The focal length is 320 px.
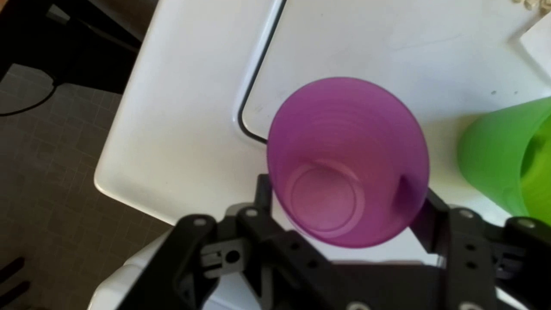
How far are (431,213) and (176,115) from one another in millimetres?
178

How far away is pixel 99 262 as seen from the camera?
49.48 inches

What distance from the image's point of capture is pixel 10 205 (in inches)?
48.70

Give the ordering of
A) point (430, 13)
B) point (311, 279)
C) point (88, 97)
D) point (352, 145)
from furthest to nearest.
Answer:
point (88, 97) → point (430, 13) → point (352, 145) → point (311, 279)

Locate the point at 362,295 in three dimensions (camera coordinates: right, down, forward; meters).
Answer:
(0.020, 0.033, 0.073)

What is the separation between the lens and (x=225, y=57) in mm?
227

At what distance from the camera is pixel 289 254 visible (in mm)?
90

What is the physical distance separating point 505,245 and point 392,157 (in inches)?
2.68

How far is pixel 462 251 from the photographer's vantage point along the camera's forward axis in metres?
0.091

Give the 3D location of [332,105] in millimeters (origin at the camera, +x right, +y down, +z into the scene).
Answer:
(31, -27, 171)

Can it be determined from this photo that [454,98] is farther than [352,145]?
Yes

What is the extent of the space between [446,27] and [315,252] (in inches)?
7.60

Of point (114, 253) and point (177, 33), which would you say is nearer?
point (177, 33)

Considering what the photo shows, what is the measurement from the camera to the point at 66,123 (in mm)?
1212

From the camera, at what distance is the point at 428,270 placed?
9.3cm

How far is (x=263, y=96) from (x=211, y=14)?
0.069 metres

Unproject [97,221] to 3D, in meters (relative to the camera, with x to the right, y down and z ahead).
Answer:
(-0.699, 0.260, 1.244)

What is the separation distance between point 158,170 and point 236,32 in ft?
0.377

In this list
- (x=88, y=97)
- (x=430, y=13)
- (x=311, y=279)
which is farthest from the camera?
(x=88, y=97)

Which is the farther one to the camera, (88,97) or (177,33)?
(88,97)

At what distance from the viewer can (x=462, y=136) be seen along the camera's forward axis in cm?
21.4

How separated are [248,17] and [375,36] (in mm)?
90

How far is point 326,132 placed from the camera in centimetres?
18.5
